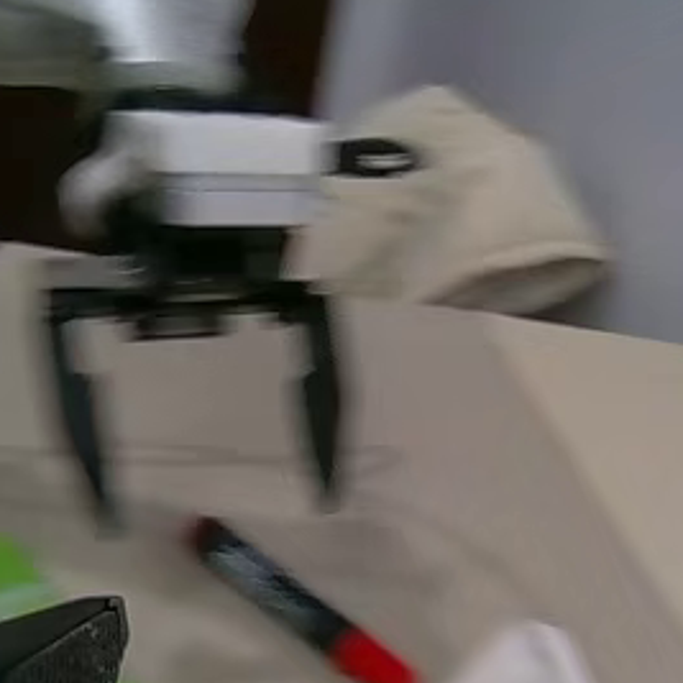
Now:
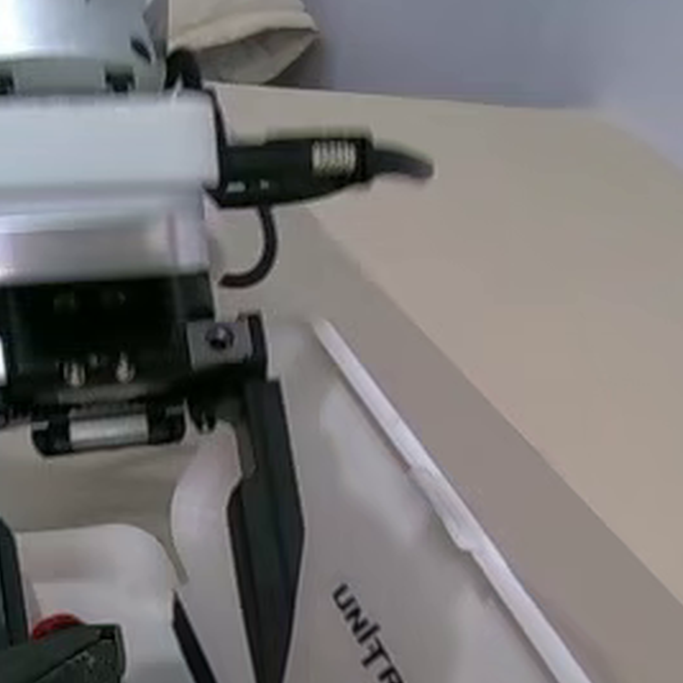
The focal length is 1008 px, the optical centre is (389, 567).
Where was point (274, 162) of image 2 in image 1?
moved
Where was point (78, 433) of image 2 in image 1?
moved
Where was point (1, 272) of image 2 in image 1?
moved
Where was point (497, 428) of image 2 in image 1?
out of view
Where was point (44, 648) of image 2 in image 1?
on the gripper
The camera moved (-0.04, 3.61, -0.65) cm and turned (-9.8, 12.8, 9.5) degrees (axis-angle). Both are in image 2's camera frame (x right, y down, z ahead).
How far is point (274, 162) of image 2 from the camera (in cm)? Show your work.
Match in image 1: it moved, so can't triangulate
Estimated depth ≈ 20.8 cm
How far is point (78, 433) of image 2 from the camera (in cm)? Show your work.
Match in image 1: it moved, so can't triangulate
Estimated depth ≈ 23.2 cm
